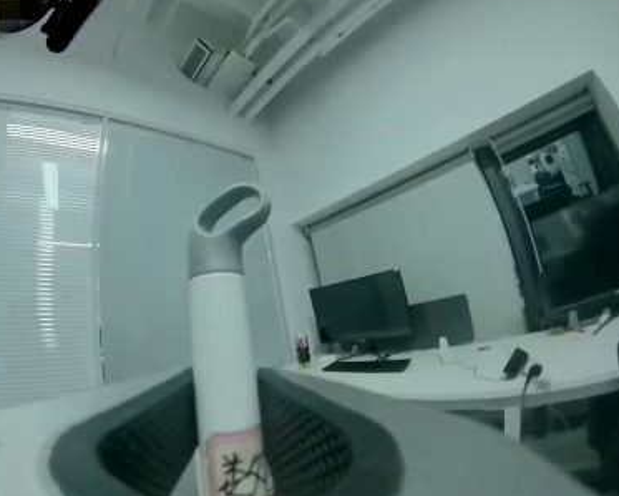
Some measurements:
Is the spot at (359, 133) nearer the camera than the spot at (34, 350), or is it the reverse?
The spot at (34, 350).
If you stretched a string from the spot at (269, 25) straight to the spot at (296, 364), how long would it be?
2.38 metres.
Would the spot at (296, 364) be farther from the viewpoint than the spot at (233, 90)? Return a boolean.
False
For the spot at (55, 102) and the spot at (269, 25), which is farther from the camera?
The spot at (269, 25).
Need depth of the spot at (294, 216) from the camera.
2.00 metres.
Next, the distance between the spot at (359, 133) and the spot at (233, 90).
1.16 metres.
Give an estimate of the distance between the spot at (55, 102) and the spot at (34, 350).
1.35 metres.
